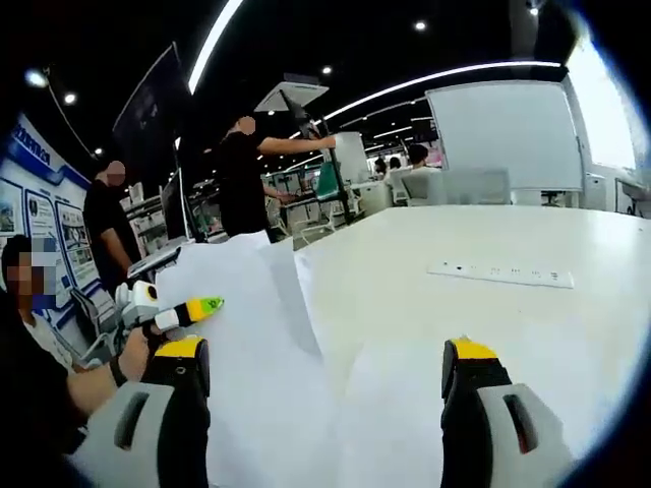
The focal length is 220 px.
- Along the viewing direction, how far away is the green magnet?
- can't see any green magnet
- Give a pixel on the flat white power strip, and its distance along the optical axis in cm.
- (500, 272), 28.2 cm
- Locate a broad white table with one point.
- (458, 234)
- What is the Euclidean distance between pixel (368, 200) and pixel (290, 178)?
- 211.7 cm
